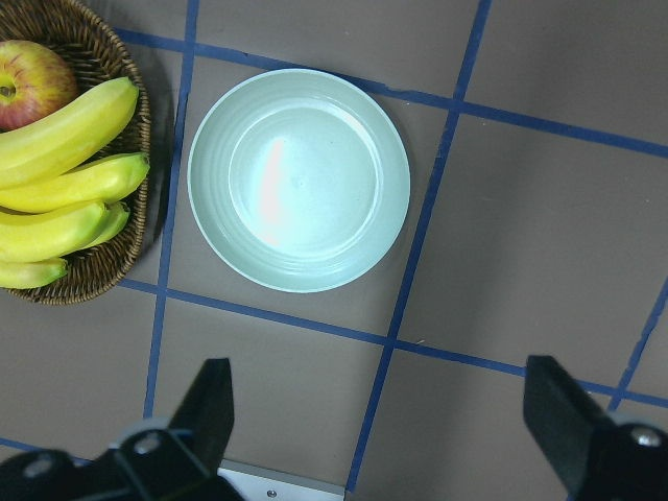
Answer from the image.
The end effector points straight at the plate seen at column 300, row 176 after shifting 5.7 cm left and 4.4 cm up.
For a straight-on approach to the wicker basket seen at column 64, row 25, shift the end effector 25.2 cm left and 17.1 cm up.
With the gripper as reference, the apple seen at column 38, row 82 sits to the left.
Looking through the camera, the plate seen at column 300, row 176 is about 44.4 cm away.
The fingertips would draw even with the wicker basket seen at column 64, row 25 after a forward move of 28.5 cm.
From the hand camera's perspective, the apple seen at column 38, row 82 is offset from the gripper centerline by 11.9 cm up.
